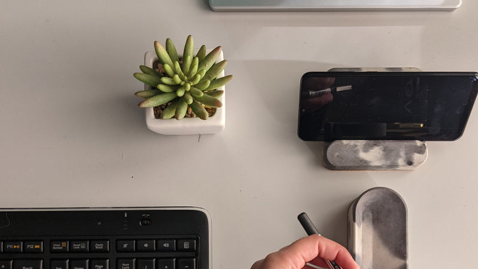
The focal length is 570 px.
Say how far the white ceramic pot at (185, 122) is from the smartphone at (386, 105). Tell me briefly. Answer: Around 181 mm, point to point.
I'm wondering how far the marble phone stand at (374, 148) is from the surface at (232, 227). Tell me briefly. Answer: Close to 154 mm.
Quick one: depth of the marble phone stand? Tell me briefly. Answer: Looks like 541 mm.
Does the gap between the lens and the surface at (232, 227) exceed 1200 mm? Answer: no
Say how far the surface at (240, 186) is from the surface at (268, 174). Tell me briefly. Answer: Estimated: 29 mm.
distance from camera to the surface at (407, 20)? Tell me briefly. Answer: It's roughly 559 mm from the lens.
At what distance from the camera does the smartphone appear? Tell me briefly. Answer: About 517 mm from the camera.
